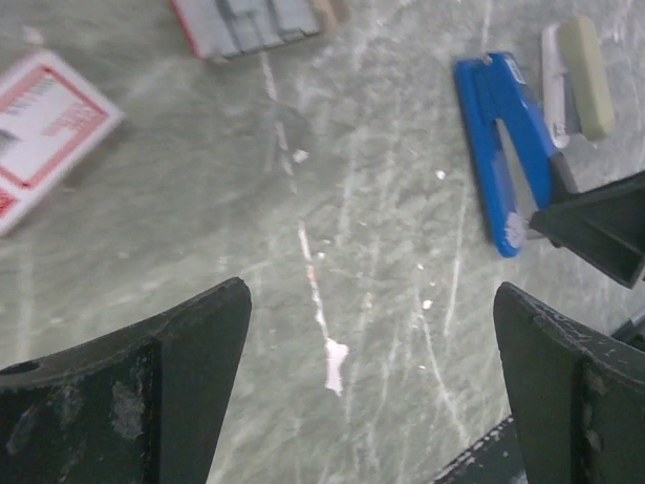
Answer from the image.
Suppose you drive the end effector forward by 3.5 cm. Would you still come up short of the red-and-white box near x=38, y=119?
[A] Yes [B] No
[A] Yes
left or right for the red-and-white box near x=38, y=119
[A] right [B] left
[B] left
